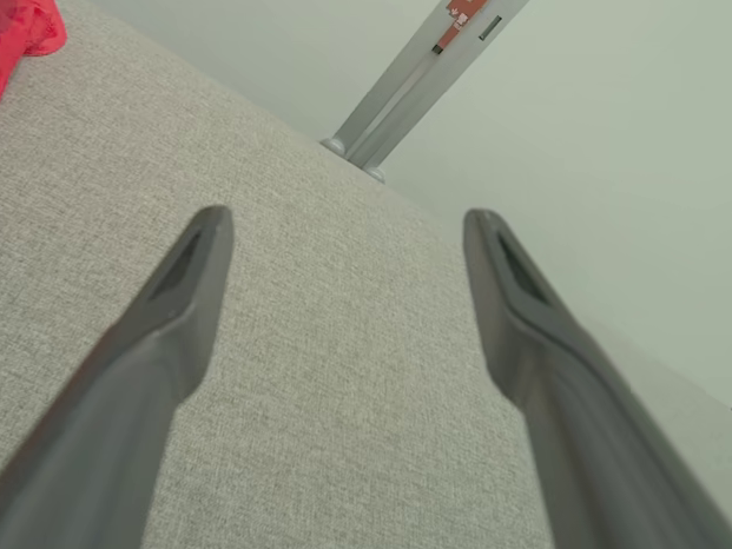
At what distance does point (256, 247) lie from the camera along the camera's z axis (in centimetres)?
31.1

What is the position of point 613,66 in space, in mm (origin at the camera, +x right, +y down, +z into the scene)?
(318, -268, 731)

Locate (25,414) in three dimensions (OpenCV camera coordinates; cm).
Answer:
(-11.3, 4.7, 19.1)

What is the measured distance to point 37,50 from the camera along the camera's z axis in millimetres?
298

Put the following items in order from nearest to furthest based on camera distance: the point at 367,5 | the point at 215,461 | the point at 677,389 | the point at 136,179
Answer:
the point at 215,461
the point at 136,179
the point at 677,389
the point at 367,5

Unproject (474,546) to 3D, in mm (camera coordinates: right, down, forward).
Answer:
(49, 123, 283)

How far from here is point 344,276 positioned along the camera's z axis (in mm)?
348

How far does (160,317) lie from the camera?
7.9 cm

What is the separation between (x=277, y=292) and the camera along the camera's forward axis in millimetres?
300

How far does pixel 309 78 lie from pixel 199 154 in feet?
1.45

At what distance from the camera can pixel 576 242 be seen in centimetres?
92.5

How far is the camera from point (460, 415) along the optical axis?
33.3 centimetres

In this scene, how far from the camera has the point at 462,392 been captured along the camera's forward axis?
348mm

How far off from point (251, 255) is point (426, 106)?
0.52m

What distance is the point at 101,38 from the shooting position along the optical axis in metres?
0.36

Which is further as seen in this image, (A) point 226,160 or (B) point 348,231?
(B) point 348,231

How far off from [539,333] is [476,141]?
0.75 m

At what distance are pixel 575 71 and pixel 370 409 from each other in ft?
2.00

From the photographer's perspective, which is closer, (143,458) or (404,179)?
(143,458)

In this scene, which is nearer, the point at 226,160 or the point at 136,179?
the point at 136,179

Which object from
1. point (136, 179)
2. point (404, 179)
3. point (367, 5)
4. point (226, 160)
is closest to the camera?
point (136, 179)

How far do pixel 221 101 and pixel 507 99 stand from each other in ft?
1.54
